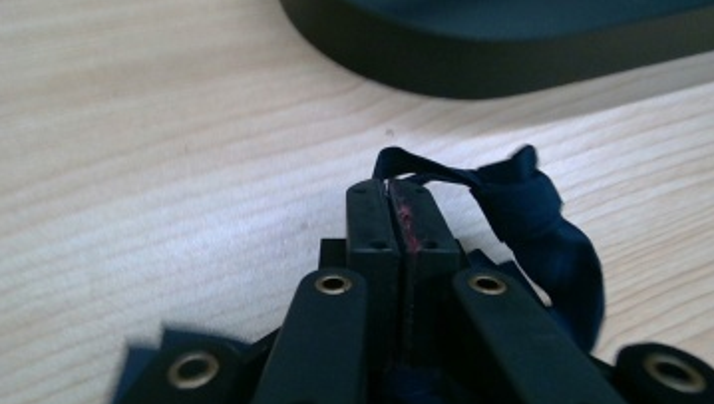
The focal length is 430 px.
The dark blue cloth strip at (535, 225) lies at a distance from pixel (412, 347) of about forty-five millimetres.
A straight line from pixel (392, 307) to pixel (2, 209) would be one hundred twenty-six millimetres long.
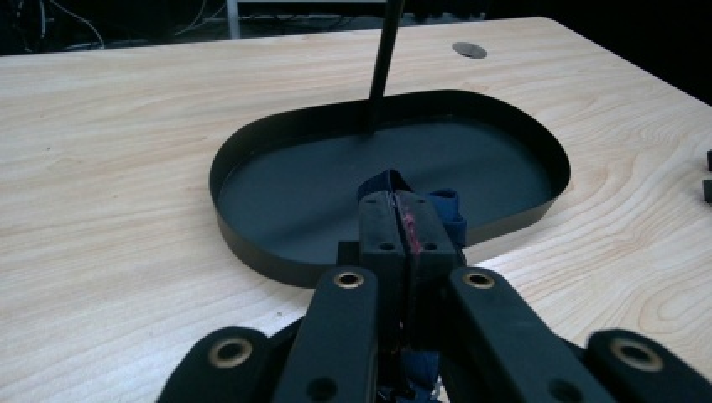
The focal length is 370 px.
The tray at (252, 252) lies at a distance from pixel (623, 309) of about two hundred fifty-five millimetres.
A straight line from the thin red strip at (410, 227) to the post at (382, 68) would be two hundred thirty-one millimetres long.
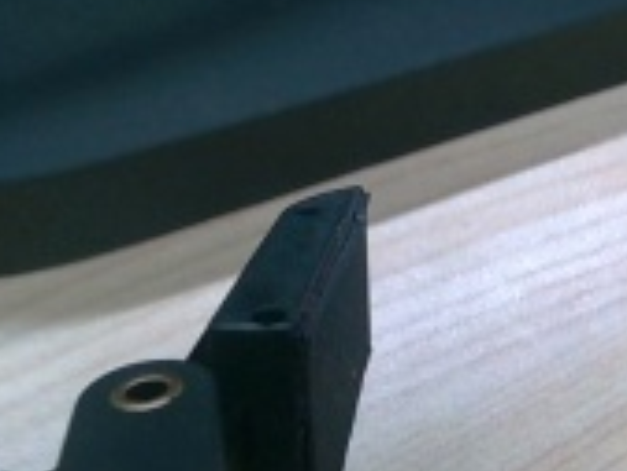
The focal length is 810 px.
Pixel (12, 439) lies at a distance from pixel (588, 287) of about one hundred fourteen millimetres.
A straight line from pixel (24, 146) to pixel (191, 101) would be thirty-seven millimetres long.
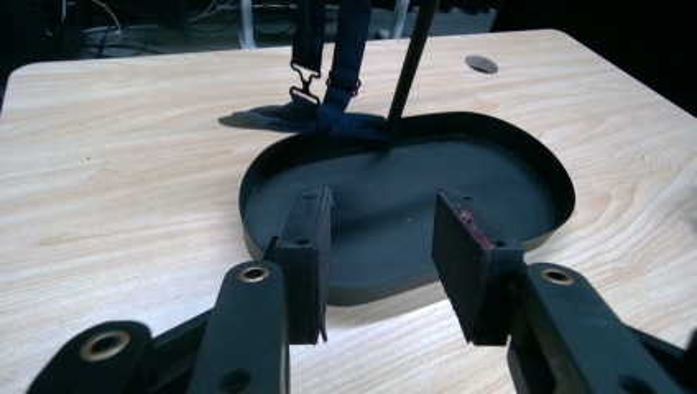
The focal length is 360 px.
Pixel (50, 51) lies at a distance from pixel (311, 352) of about one thousand five hundred one millimetres.
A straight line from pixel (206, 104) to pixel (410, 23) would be two thousand thirty-five millimetres long.
